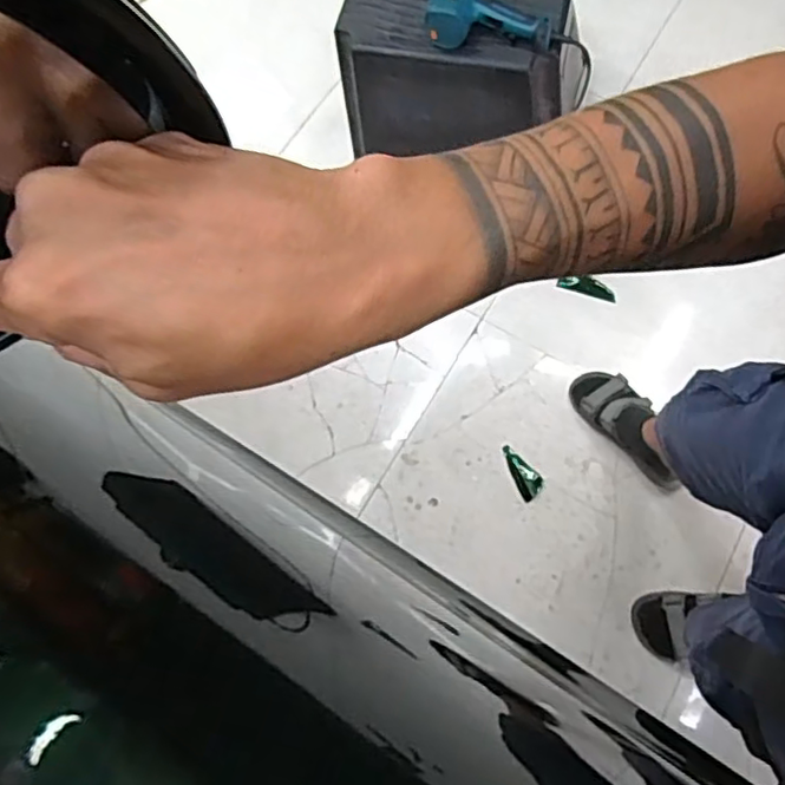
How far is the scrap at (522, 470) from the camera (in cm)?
129.8
